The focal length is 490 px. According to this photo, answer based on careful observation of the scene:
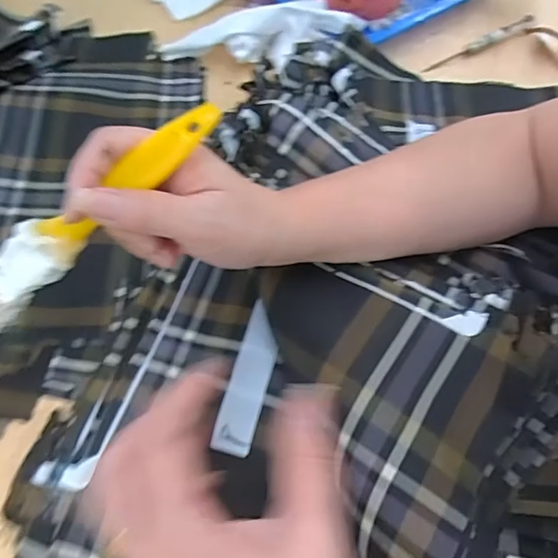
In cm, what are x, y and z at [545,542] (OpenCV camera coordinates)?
(13.9, 13.6, 26.8)

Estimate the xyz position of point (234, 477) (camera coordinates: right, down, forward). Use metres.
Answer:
(-0.027, 0.117, 0.301)

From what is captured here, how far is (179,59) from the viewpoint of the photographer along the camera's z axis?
19.46 inches

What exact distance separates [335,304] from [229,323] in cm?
8.5

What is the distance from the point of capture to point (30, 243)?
24.0 cm

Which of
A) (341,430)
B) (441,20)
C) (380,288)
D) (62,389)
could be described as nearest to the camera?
(341,430)

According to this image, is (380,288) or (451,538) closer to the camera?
(451,538)

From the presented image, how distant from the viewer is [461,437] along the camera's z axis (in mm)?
258

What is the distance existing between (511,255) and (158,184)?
9.04 inches

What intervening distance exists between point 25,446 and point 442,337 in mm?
274

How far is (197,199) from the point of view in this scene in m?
0.232

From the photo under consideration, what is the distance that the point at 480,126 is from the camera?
30.9 centimetres

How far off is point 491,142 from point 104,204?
0.229 meters

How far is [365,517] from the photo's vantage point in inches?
9.85

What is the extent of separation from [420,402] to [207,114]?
0.182 m

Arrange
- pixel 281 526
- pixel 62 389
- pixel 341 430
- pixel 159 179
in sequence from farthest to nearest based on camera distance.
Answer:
pixel 62 389 → pixel 341 430 → pixel 159 179 → pixel 281 526

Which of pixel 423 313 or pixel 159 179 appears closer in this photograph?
pixel 159 179

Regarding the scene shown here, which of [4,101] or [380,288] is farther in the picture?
[4,101]

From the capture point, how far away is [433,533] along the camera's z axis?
0.233 metres

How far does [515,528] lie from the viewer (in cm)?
27.0

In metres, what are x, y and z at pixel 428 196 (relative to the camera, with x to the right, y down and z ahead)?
(0.089, -0.050, 0.287)

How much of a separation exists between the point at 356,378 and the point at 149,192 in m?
0.147

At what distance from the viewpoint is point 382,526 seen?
0.244 meters
